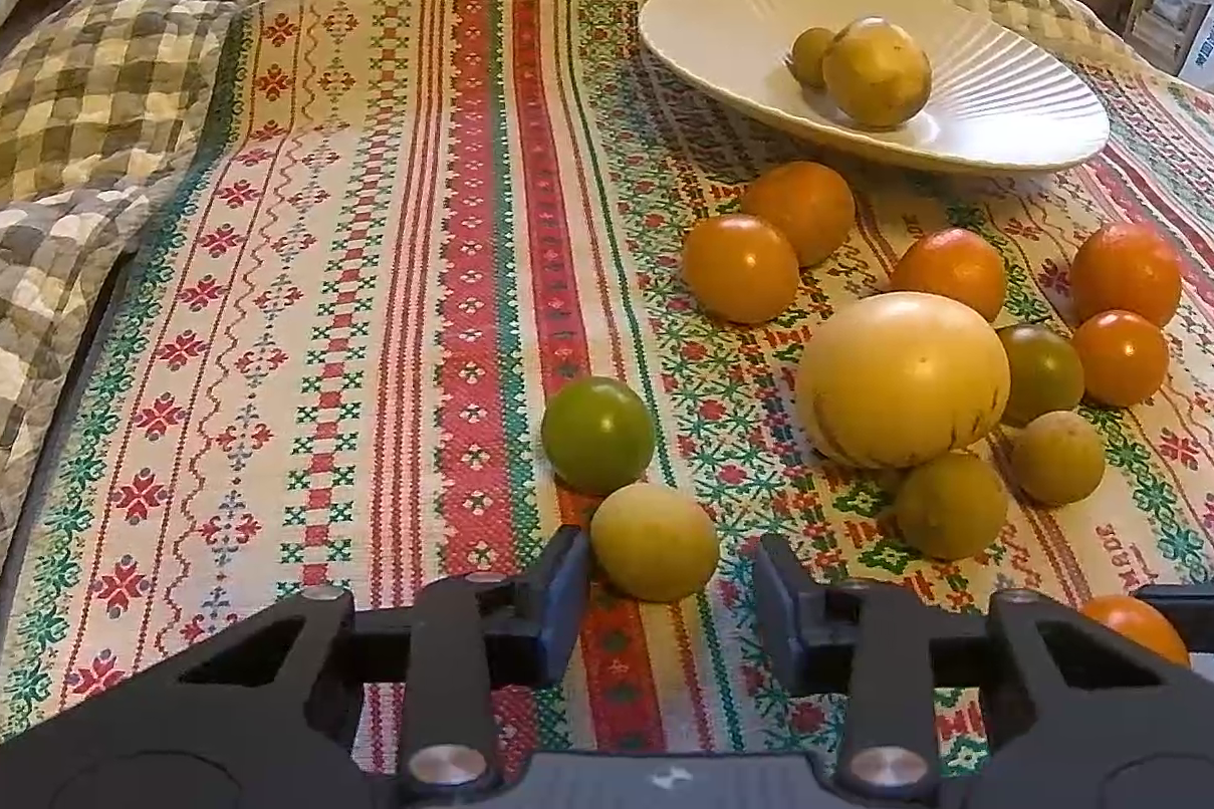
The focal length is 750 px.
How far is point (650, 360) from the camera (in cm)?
21.7
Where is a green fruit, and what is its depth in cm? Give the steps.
Location: (596, 435)
Edges: (547, 459), (647, 409)
Size in the image = √((647 − 547)² + (459 − 409)²) = 112 px
Actual size ≈ 2.7 cm
Depth = focal length × actual size ÷ size in the image = 750 × 2.7 ÷ 112 = 18.1 cm
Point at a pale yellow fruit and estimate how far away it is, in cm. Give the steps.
Location: (654, 543)
Edges: (654, 484), (654, 602)
Size in the image = 602 − 484 = 118 px
Actual size ≈ 2.6 cm
Depth = focal length × actual size ÷ size in the image = 750 × 2.6 ÷ 118 = 16.5 cm
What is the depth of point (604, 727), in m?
0.142
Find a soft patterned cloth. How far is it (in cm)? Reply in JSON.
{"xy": [371, 290], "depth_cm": 23.2}
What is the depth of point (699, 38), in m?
0.318
